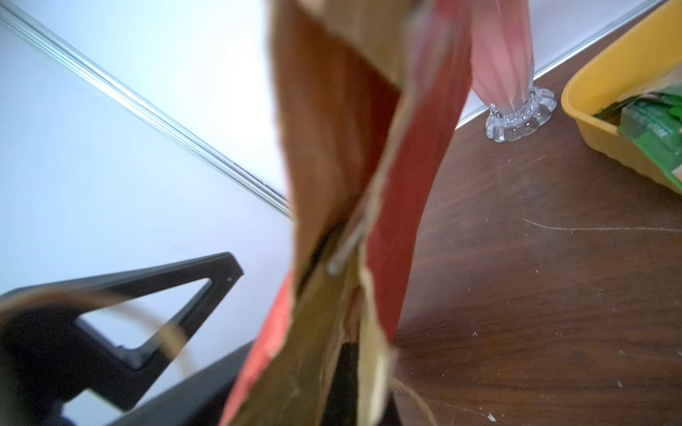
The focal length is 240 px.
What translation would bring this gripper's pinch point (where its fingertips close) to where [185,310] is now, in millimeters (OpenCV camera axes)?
(-100, 4, 48)

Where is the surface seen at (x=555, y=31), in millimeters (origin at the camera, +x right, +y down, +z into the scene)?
(324, -269, 375)

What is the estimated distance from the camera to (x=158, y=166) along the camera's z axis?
0.537 metres

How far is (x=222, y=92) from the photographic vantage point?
534mm

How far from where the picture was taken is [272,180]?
2.307 feet

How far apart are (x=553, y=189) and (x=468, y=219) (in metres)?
0.101

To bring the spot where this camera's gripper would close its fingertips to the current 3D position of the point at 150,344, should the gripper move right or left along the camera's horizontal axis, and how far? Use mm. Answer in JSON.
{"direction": "left", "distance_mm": 115}

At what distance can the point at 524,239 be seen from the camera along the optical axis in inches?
10.96

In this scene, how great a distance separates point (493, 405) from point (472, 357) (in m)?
0.040

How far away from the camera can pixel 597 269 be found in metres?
0.220

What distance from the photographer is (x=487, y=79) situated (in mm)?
303

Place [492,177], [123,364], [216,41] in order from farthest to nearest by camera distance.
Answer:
1. [216,41]
2. [492,177]
3. [123,364]

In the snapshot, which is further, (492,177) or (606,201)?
(492,177)

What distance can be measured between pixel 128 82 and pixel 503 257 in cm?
80.4

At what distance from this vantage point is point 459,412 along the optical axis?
0.758ft

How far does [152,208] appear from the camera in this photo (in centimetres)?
50.5

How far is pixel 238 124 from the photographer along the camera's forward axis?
58.7cm

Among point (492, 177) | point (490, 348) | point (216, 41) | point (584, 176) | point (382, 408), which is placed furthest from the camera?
point (216, 41)

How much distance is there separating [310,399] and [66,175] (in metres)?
0.628

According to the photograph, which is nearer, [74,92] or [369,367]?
[369,367]

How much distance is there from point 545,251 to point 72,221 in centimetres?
71.5

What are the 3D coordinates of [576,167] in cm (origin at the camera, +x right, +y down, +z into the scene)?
(26.8, -5.1, 28.2)

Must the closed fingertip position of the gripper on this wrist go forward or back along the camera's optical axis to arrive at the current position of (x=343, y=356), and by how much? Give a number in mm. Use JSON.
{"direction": "back", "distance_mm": 20}

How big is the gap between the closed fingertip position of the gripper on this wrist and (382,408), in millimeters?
39

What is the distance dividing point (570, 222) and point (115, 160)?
0.759m

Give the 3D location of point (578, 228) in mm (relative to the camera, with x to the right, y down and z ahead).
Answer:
(236, 14, 246)

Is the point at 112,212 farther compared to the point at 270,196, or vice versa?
the point at 270,196
